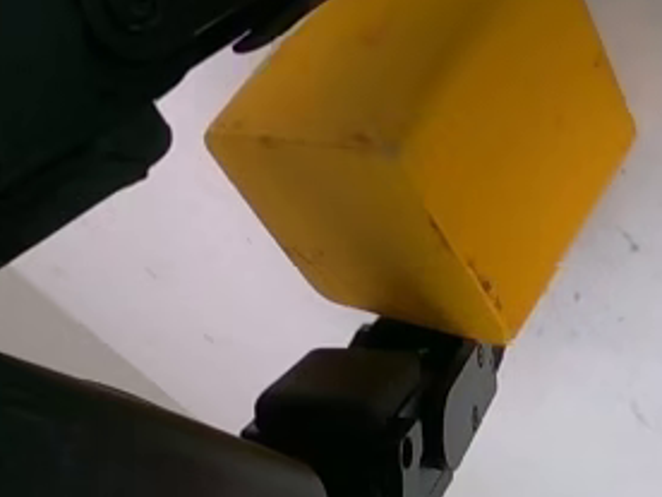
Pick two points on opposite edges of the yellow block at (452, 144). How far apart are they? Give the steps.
True size ≈ 7.0 cm
Edges: (298, 266), (596, 32)
Size in pixels = sqrt((596 - 298)^2 + (266 - 32)^2) = 379 px
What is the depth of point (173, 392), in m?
0.662
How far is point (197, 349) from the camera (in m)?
0.529
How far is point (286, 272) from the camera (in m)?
0.355
